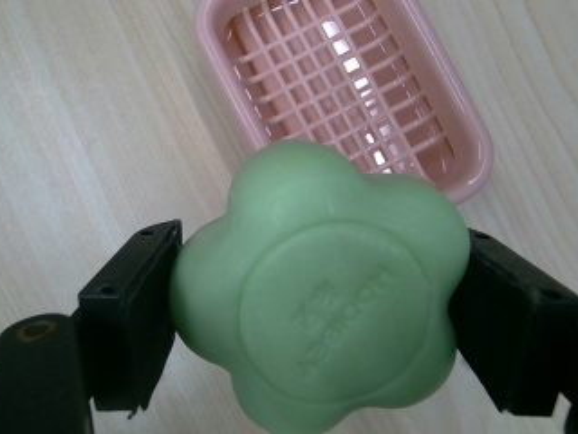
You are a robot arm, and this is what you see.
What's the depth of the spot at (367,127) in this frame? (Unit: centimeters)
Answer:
Around 17.5 centimeters.
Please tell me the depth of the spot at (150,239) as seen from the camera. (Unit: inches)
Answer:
3.3 inches from the camera.
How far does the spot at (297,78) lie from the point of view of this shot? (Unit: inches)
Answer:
Approximately 6.9 inches.
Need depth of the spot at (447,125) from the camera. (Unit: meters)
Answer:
It's about 0.163 meters away.
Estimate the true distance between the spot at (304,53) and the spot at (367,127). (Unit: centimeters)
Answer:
It comes to 4.3 centimeters.
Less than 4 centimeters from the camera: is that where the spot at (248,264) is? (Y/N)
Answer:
N.
